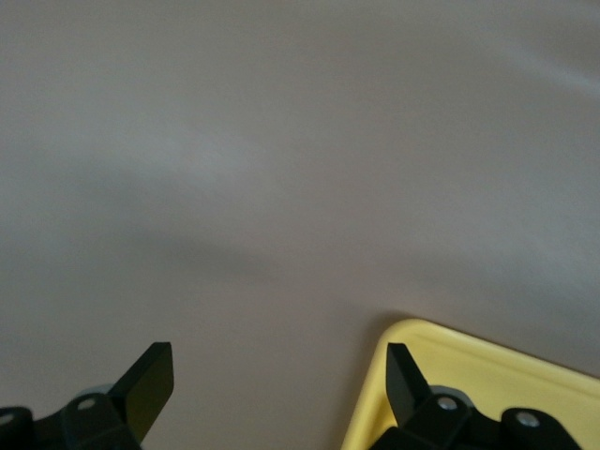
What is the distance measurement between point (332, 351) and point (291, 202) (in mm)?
163

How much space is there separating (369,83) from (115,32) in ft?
0.958

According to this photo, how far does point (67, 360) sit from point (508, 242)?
51.3 cm

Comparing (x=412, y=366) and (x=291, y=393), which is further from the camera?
(x=291, y=393)

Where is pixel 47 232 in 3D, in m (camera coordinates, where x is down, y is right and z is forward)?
(0.005, -0.306, 0.432)

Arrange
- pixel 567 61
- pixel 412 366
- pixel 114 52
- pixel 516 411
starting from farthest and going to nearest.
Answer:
pixel 114 52 > pixel 567 61 > pixel 412 366 > pixel 516 411

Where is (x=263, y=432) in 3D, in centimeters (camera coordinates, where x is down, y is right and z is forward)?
(22.6, -4.3, 40.1)

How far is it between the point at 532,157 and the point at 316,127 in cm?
21.1

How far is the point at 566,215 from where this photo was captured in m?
0.342

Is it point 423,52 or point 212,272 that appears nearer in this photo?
point 423,52

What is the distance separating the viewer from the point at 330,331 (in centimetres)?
38.4

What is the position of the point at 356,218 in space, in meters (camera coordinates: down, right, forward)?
(-0.010, 0.055, 0.374)

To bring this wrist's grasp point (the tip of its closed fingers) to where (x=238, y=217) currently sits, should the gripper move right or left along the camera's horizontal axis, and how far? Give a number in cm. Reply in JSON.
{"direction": "left", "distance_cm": 5.9}

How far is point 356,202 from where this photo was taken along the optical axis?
0.373 metres

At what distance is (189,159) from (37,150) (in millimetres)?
196

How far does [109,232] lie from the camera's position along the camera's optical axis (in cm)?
41.9

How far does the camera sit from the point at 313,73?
0.373m

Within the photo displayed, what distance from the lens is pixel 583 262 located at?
343 millimetres

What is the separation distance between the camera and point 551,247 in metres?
0.347

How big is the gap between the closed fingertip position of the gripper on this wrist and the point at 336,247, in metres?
0.223

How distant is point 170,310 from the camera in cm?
41.2

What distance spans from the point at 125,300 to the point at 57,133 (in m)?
0.212

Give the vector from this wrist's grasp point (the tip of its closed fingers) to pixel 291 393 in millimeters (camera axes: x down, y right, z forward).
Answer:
(117, -2, 230)

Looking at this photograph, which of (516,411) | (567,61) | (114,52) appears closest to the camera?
(516,411)

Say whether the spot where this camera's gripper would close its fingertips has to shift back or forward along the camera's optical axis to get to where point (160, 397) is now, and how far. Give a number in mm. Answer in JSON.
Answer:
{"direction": "back", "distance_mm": 25}

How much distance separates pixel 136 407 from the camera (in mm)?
119
